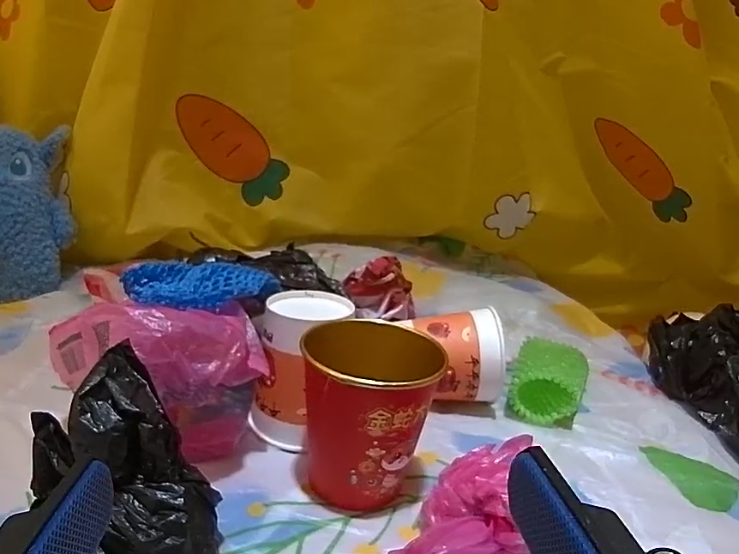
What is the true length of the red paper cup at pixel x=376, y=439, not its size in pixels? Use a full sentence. The span of the red paper cup at pixel x=376, y=439 along its longest direction is 100 millimeters.
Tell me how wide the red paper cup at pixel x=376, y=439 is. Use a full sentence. The red paper cup at pixel x=376, y=439 is approximately 56 millimeters in width.
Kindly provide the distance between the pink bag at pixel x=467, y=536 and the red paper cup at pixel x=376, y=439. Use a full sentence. The pink bag at pixel x=467, y=536 and the red paper cup at pixel x=376, y=439 are 65 millimeters apart.
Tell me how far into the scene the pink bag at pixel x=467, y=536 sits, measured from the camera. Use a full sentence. From the lens, the pink bag at pixel x=467, y=536 is about 188 millimeters away.
